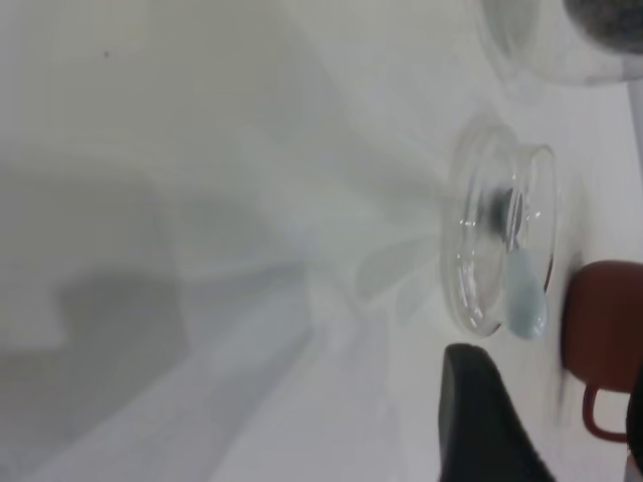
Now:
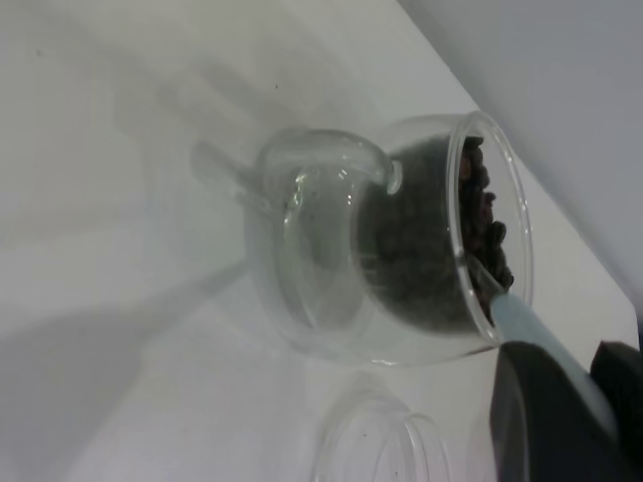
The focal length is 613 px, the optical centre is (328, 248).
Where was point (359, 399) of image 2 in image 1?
[503, 125]
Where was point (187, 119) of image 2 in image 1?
out of view
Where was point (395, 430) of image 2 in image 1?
[517, 179]
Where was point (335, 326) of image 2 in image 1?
[503, 38]
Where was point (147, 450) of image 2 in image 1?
[386, 16]
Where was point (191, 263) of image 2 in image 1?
out of view
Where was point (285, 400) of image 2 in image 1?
[465, 72]
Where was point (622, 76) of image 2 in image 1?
out of view
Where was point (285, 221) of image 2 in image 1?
out of view
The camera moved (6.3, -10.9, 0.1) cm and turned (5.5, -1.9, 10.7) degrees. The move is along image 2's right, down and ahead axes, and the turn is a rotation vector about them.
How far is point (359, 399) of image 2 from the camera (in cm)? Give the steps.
Same point in image 1: (503, 125)
Lens distortion: small
Without the rotation = (503, 125) rotated by (-5.5, 1.9, -10.7) degrees = (502, 152)
Shift in y = 152 - 399 = -247 px
Pixels from centre = 152 - 248 = -96 px
Depth = (focal length · move down - pixels from centre · move ahead) / shift = (613 · (-10.9) - (-96) · 0.1) / (-247) = (-6681.7 - (-9.6)) / (-247) = -6672.1 / (-247) = 27.0 cm
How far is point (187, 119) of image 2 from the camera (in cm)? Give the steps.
Same point in image 1: out of view, so can't triangulate
Depth by eye ≈ 20.8 cm
